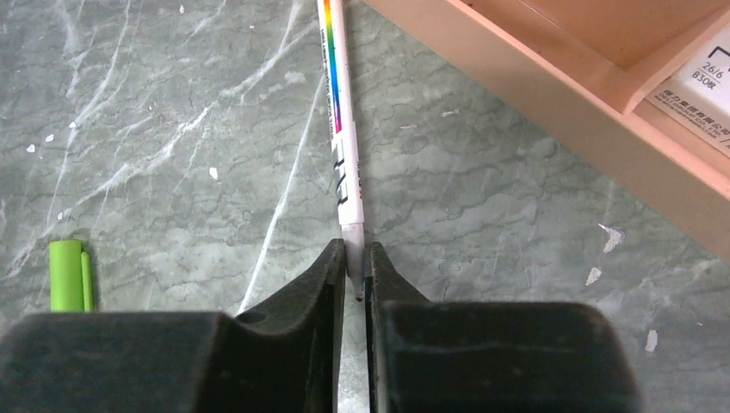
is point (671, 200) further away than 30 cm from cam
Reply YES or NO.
NO
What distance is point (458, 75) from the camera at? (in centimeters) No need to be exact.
Its depth is about 15 cm.
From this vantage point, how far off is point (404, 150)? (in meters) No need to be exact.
I'd say 0.15 m.
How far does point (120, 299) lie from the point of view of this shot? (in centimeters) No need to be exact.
Roughly 17 cm from the viewpoint.
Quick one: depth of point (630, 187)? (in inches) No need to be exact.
Somewhere near 5 in.
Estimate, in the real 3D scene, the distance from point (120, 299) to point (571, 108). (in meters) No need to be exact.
Approximately 0.20 m.
